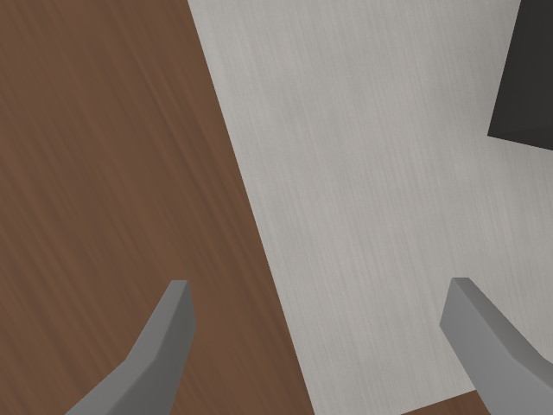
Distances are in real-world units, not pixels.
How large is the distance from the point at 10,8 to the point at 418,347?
0.704 feet

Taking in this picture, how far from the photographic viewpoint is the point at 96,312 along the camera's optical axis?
13.7cm

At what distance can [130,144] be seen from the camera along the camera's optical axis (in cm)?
13.2

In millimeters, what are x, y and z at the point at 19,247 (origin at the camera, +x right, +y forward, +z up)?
(-103, 133, -16)

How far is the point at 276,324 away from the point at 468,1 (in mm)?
156

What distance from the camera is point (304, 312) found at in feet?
0.469

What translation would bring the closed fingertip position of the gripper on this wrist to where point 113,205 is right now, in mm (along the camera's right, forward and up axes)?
(-78, 33, 30)

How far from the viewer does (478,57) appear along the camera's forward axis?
137 mm

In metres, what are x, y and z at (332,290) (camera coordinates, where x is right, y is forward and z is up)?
(0.024, 0.143, -0.036)

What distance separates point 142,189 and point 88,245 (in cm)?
3.1

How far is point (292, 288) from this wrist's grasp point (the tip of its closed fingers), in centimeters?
4.2

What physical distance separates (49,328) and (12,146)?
2.95 inches

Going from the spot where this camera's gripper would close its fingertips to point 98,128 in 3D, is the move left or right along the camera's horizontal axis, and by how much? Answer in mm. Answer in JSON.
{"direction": "left", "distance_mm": 83}

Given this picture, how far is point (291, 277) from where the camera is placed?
0.463ft

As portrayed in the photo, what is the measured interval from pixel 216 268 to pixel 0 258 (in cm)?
8.6

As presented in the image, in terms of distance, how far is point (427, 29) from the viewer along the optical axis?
0.134 metres

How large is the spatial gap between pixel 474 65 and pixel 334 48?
0.194 ft

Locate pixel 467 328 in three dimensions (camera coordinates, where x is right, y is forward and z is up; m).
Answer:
(0.050, 0.087, -0.032)

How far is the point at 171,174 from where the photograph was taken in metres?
0.134

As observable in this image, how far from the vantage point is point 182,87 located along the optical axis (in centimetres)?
13.1

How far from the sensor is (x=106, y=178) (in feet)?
0.434
